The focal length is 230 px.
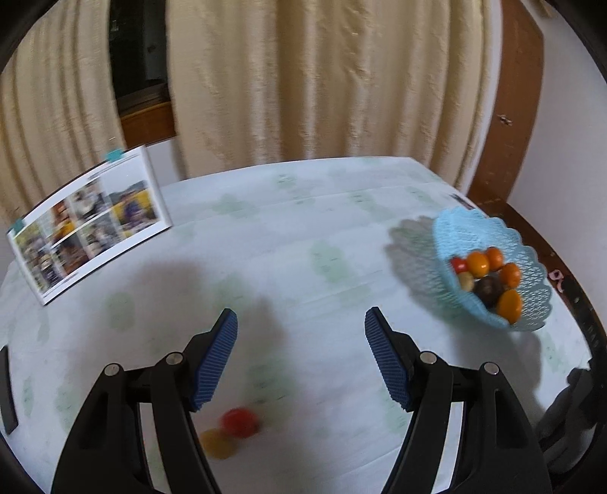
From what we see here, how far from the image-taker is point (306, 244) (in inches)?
12.16

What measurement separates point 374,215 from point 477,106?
0.881 meters

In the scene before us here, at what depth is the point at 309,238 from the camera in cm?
31.7

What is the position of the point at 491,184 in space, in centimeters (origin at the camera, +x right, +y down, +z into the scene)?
(154.4, -53.5, 137.4)

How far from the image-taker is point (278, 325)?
22.4 centimetres

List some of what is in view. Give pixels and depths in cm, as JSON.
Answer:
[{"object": "red fruit", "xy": [240, 421], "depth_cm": 13.8}, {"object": "blue basket", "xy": [493, 243], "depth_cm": 28.3}, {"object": "table", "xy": [303, 236], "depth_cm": 32.0}]

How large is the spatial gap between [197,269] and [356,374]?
0.721 ft

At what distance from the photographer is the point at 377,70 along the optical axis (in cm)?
57.4

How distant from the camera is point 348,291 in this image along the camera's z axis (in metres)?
0.256

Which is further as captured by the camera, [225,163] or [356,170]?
[225,163]

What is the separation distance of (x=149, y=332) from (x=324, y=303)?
199 mm

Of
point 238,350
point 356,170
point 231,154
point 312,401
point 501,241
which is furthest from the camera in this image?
point 231,154

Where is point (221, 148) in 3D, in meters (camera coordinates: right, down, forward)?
(-0.229, -0.291, 0.596)

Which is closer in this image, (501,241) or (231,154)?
(501,241)

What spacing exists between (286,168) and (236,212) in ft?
0.482

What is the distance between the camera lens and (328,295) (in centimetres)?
25.2

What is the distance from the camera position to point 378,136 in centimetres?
75.8

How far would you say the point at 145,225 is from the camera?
302 mm
